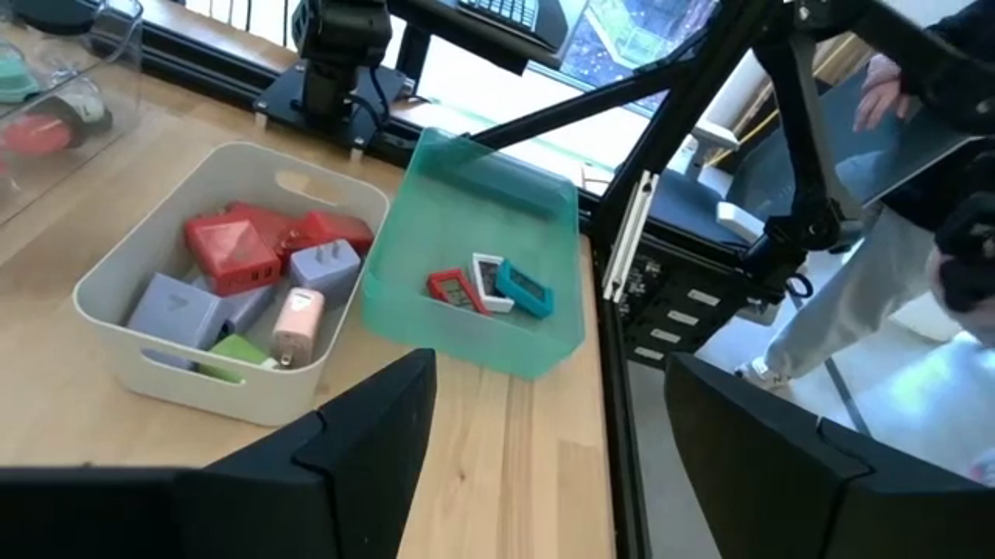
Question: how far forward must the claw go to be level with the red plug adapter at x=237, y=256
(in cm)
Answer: ~24.3cm

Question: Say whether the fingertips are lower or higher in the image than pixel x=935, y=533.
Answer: higher

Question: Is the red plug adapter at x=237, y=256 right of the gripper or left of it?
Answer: left

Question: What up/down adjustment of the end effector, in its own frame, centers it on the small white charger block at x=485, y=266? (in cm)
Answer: down: 10.2cm

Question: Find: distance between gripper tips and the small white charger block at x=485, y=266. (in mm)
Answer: ~406mm

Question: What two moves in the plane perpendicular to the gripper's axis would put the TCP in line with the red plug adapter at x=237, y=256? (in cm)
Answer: left: 19.9cm and down: 4.7cm

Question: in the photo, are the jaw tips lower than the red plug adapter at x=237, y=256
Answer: yes

